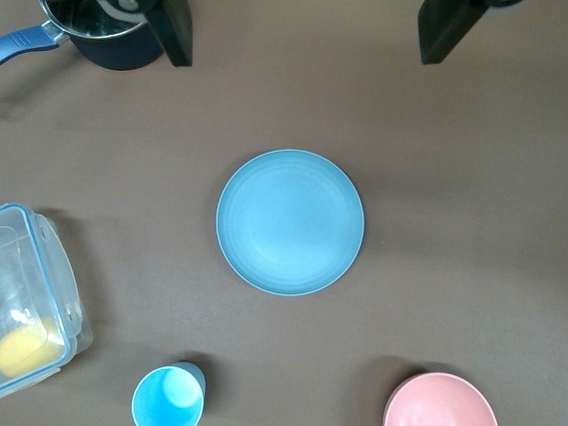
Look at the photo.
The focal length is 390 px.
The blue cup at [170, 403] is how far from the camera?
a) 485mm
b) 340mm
a) 485mm
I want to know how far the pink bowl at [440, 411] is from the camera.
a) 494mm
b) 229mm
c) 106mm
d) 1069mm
a) 494mm
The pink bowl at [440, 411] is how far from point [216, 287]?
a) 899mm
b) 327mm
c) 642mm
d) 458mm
b) 327mm
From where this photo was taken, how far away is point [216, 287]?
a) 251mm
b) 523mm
b) 523mm
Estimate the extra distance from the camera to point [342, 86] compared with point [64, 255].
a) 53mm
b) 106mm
b) 106mm
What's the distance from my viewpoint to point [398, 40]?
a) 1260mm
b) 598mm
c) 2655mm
b) 598mm
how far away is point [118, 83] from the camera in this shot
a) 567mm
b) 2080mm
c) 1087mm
a) 567mm
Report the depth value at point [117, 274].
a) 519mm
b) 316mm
a) 519mm
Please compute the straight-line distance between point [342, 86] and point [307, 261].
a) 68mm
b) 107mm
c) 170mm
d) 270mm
d) 270mm
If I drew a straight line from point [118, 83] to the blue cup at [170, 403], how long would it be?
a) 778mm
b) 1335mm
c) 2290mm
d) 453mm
d) 453mm
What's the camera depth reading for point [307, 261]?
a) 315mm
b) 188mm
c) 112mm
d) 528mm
d) 528mm
